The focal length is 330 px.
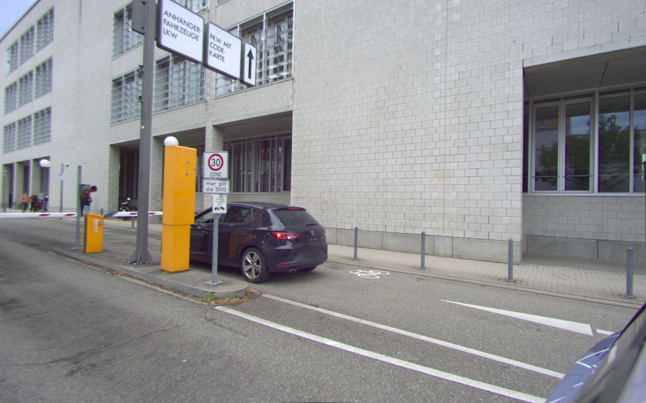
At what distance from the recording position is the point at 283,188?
55.6 ft

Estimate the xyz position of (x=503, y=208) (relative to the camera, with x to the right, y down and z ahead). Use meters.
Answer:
(4.68, 0.27, 8.46)

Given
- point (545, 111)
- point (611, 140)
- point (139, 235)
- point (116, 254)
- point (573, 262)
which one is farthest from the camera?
point (611, 140)

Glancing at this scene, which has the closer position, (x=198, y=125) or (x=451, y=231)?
(x=451, y=231)

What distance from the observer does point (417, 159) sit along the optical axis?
9.80 m

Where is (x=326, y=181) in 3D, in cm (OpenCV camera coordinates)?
(26, -55, 1167)

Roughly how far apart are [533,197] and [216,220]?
9.38 metres

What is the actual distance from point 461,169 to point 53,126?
107ft

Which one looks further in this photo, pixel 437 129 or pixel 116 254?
pixel 437 129

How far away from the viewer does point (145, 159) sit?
6.64m

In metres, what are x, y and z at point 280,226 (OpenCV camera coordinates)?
(-0.69, 0.50, 5.98)

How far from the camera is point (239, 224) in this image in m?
6.45

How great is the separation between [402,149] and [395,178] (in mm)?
884

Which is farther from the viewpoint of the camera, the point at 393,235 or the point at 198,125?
the point at 198,125

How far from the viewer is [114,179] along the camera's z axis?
89.1 feet

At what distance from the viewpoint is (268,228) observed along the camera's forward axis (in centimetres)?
591

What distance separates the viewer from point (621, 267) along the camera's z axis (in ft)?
26.4

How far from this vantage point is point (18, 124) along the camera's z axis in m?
34.5

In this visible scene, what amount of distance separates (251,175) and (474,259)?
1257cm

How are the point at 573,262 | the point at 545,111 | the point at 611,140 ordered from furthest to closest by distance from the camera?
1. the point at 611,140
2. the point at 545,111
3. the point at 573,262

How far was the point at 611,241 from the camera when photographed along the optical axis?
9.20 meters

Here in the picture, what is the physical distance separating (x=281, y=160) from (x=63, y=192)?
2033 cm

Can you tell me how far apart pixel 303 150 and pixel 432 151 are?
4716mm
